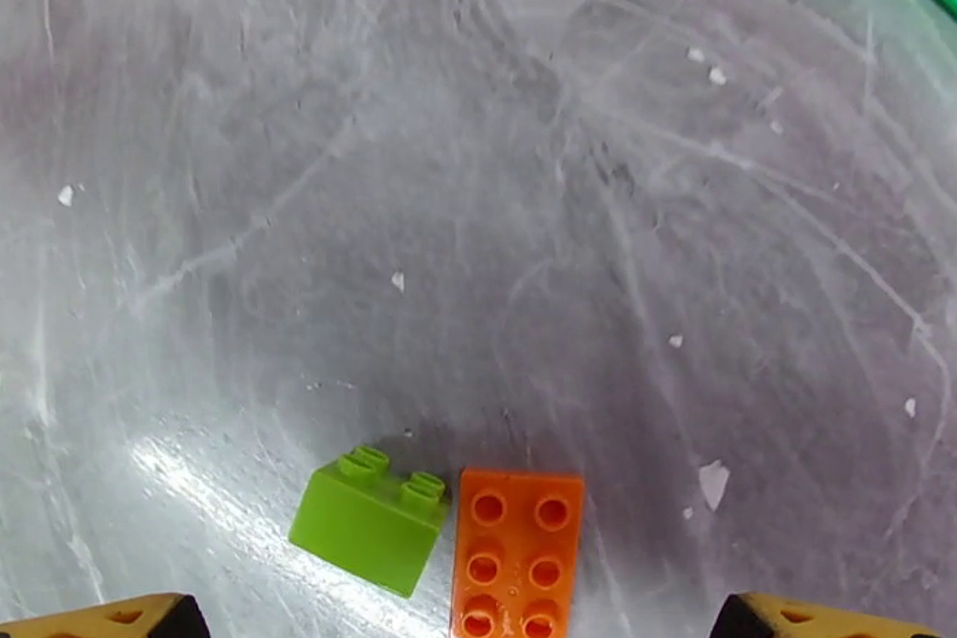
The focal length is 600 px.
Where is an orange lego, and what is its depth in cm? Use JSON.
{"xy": [519, 519], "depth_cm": 14.6}
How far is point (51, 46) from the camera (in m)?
0.181
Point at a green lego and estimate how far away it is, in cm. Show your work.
Location: (374, 522)
Opposite edges: (309, 486), (434, 544)
Size in the image = sqrt((434 - 309)^2 + (544 - 486)^2) = 138 px
Physical size ≈ 3.1 cm
Depth = focal length * physical size / size in the image = 600 * 3.1 / 138 = 13.5 cm
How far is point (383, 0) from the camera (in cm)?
16.6
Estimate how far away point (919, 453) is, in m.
0.144
